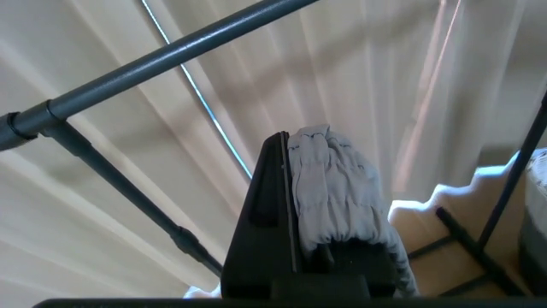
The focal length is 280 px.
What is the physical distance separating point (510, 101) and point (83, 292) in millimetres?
1555

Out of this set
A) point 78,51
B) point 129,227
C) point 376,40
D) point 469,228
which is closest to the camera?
point 78,51

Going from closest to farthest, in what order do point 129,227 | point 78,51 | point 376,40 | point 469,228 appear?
1. point 78,51
2. point 376,40
3. point 129,227
4. point 469,228

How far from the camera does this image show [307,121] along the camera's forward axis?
72.0 centimetres

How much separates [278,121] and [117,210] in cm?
49.4

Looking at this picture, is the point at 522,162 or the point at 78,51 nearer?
the point at 78,51

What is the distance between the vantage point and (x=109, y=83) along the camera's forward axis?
0.839 feet

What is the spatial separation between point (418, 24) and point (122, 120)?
2.274ft

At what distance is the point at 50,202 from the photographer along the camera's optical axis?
2.318 ft

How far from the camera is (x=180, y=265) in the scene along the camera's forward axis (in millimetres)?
1035

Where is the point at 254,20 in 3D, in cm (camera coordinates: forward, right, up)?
(24.7, -1.4, 11.7)

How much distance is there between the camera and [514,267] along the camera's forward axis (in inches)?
37.12

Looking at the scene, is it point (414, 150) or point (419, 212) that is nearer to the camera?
point (414, 150)

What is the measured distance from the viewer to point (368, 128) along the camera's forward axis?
2.557 ft

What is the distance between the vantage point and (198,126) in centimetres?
65.1

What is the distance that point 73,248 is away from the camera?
0.83m

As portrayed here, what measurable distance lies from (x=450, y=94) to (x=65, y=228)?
1.14 metres

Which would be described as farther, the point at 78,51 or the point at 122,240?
the point at 122,240

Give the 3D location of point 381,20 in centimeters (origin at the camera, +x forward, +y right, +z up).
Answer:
(60.8, 24.4, 28.9)

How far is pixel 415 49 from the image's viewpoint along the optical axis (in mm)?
677

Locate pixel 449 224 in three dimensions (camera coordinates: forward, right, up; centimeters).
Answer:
(110.3, 71.2, -28.3)

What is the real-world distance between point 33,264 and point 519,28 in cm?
148.0

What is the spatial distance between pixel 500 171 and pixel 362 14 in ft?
3.15
